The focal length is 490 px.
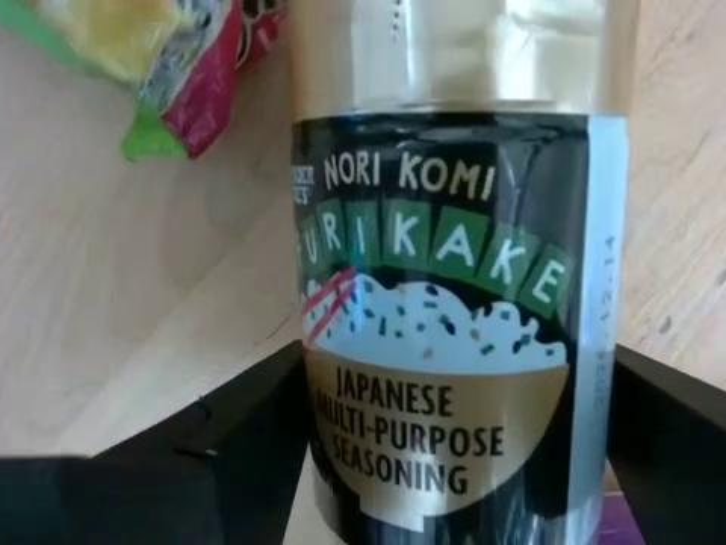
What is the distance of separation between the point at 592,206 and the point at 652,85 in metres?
0.08

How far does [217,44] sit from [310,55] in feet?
0.07

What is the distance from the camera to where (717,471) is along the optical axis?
61 millimetres

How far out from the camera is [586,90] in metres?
0.06

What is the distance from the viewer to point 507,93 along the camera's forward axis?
2.39 inches

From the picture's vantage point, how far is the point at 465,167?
2.47 inches

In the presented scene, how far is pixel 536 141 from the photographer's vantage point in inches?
2.44

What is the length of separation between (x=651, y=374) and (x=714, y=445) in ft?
0.06

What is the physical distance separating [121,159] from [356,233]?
6.9 centimetres

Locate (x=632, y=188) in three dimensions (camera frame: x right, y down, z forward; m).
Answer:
(0.073, -0.023, 0.125)

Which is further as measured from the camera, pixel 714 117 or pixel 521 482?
pixel 714 117

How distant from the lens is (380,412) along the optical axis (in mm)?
73

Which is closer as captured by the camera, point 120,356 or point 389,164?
point 389,164

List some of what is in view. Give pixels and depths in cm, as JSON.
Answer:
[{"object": "furikake seasoning jar", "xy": [448, 288], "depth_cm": 6.6}]

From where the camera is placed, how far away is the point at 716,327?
5.36 inches

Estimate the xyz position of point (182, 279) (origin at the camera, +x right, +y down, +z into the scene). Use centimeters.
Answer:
(-4.2, 0.2, 11.7)

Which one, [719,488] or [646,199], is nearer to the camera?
[719,488]

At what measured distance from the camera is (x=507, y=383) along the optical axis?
0.222 ft
